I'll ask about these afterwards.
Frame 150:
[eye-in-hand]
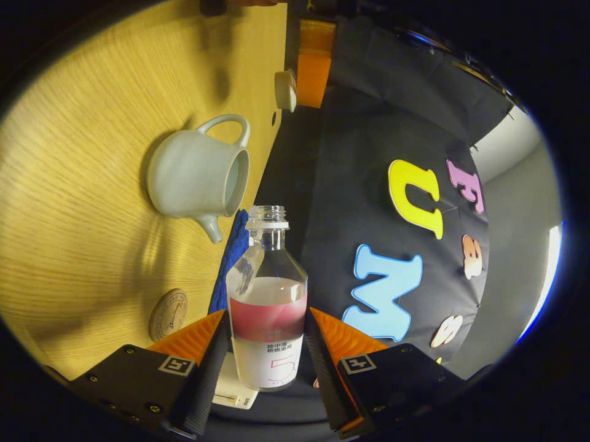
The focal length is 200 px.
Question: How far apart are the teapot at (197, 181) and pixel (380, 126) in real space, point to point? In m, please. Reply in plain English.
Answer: Around 0.865 metres, point to point.

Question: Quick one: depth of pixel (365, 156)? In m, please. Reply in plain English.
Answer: 0.687 metres or so.

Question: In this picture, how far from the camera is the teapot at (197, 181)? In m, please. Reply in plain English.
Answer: It's about 0.092 metres away.

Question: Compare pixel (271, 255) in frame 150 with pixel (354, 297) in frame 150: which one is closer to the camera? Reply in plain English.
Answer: The closer one is pixel (271, 255) in frame 150.

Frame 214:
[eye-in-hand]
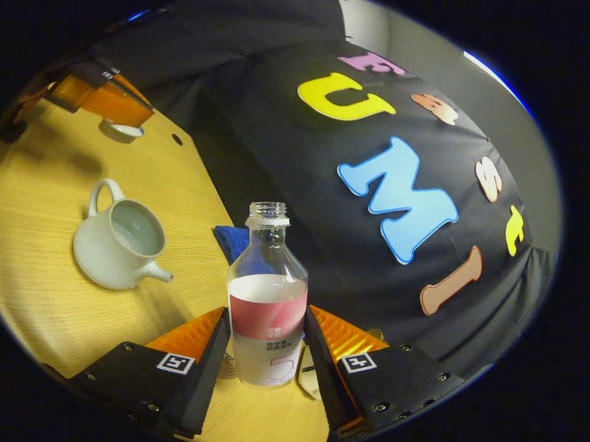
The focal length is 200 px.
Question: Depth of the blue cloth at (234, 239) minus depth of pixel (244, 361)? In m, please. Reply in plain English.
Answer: The blue cloth at (234, 239) is 0.339 metres farther back.

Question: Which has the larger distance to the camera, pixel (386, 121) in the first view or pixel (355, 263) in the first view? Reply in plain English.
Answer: Pixel (386, 121) in the first view sits farther back.

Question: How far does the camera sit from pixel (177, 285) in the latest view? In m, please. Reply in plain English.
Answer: Roughly 0.220 metres from the viewpoint.

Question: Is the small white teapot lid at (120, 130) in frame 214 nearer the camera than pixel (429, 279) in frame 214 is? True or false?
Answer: True

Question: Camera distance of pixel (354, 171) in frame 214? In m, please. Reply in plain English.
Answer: Its depth is about 0.547 metres.

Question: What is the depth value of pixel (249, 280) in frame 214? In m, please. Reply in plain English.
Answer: Estimated at 0.109 metres.

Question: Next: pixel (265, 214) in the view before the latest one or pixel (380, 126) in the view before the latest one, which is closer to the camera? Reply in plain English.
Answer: Looks like pixel (265, 214) in the view before the latest one.

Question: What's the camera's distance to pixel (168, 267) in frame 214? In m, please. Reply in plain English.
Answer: 0.225 metres, roughly.

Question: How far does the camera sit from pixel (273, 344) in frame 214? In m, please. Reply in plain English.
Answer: Its depth is about 0.106 metres.

